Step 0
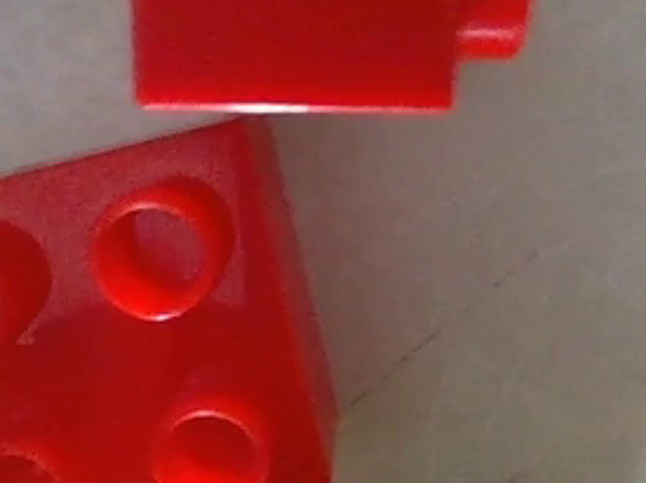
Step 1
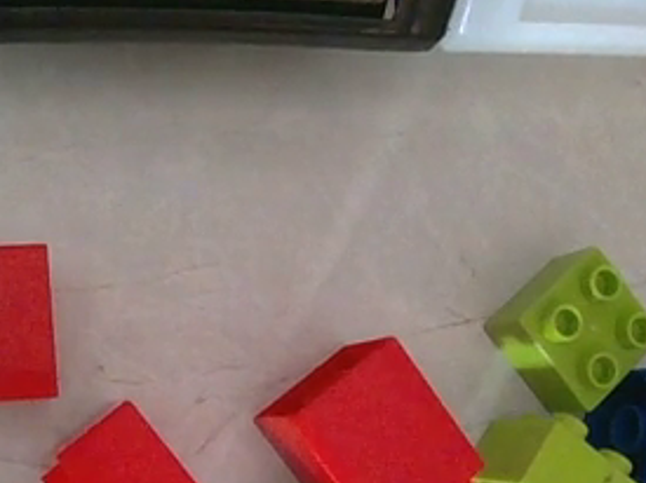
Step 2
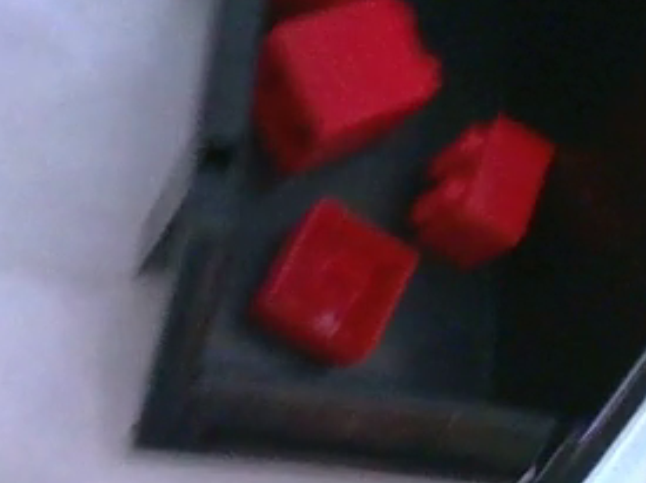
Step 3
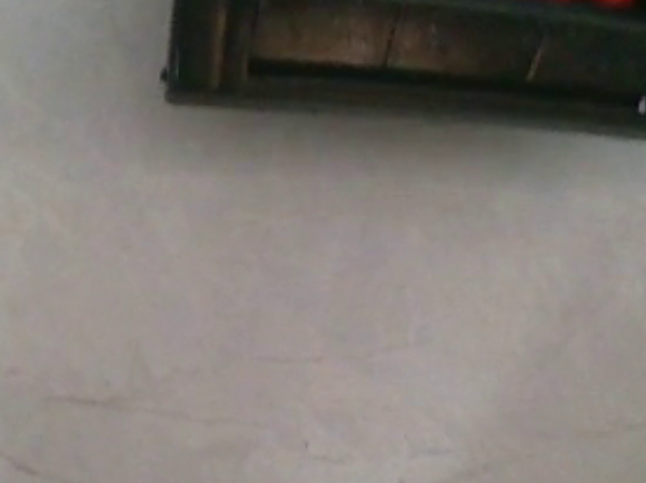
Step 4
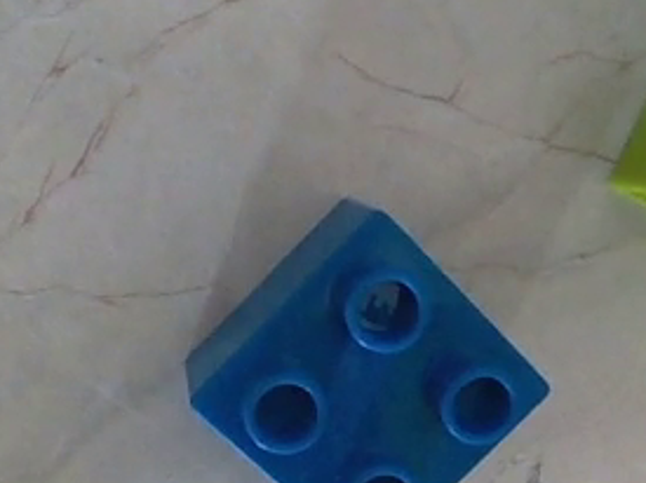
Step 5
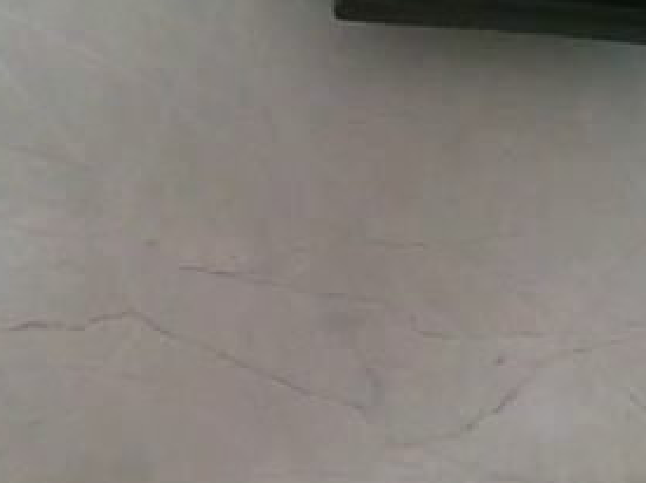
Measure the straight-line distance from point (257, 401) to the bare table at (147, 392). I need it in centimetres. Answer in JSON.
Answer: {"answer_cm": 2.6}
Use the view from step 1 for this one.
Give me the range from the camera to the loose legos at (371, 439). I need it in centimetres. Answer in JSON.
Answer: {"answer_cm": 20.2}
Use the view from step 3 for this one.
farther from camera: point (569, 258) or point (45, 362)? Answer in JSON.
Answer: {"answer": "point (569, 258)"}
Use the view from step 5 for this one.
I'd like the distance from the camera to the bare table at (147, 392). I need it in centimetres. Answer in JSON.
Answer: {"answer_cm": 20.9}
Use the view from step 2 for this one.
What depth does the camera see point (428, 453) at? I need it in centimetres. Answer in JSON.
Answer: {"answer_cm": 23.0}
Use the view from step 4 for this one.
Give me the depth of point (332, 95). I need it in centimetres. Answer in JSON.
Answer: {"answer_cm": 12.2}
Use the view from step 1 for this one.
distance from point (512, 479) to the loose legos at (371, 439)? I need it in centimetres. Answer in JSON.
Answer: {"answer_cm": 3.9}
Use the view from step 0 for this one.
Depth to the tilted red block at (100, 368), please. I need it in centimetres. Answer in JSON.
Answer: {"answer_cm": 7.0}
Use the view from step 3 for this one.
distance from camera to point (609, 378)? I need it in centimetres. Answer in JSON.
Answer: {"answer_cm": 23.3}
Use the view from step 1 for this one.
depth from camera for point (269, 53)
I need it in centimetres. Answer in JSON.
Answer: {"answer_cm": 24.6}
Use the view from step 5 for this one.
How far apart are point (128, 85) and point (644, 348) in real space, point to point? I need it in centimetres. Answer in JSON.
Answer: {"answer_cm": 14.9}
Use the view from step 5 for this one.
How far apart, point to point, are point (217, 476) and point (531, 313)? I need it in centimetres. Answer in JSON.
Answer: {"answer_cm": 9.2}
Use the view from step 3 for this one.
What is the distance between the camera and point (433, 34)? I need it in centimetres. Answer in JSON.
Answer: {"answer_cm": 19.0}
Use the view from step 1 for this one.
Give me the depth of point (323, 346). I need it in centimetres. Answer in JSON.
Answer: {"answer_cm": 23.6}
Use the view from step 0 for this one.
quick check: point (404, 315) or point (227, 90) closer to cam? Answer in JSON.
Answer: {"answer": "point (227, 90)"}
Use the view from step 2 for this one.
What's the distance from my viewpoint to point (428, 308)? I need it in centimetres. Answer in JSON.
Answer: {"answer_cm": 27.8}
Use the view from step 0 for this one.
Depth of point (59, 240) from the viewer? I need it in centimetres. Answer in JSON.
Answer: {"answer_cm": 6.9}
